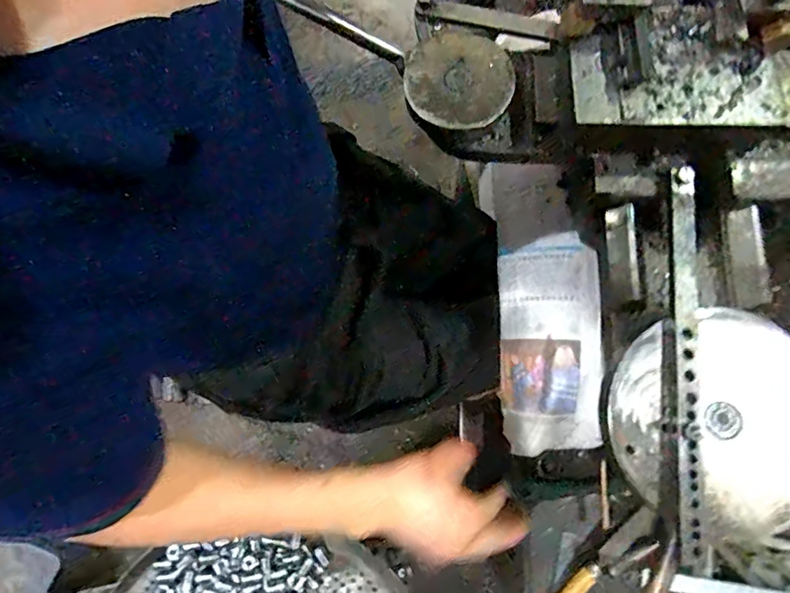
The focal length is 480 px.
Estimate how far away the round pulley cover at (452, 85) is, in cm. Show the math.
Endpoints: (403, 79), (515, 79)
Real size ~ 10.3 cm
Size in pixels = 515 - 403 = 112 px
Depth = focal length * real size / size in pixels = 480 * 10.3 / 112 = 44.1 cm
